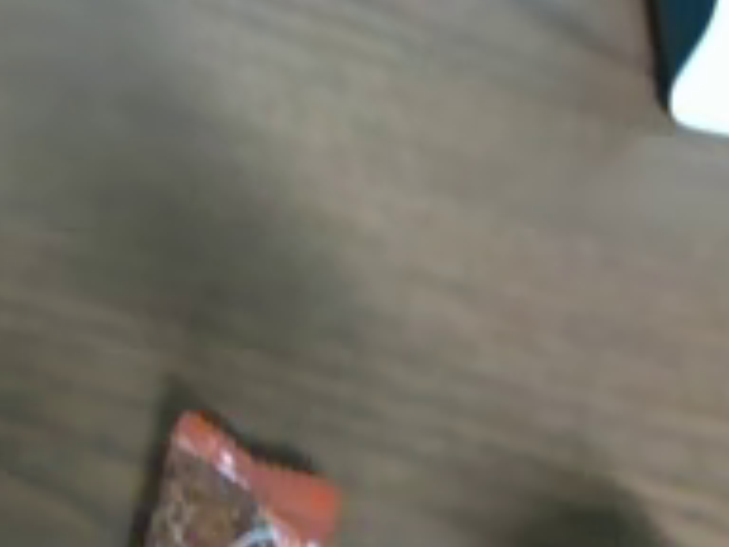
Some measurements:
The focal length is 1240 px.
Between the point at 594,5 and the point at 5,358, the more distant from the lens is the point at 594,5.
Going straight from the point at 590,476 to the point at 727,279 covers 0.100 m.
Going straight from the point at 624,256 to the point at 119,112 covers 0.185 m.
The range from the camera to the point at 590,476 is 0.409 m.
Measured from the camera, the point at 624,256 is 0.453 m away.
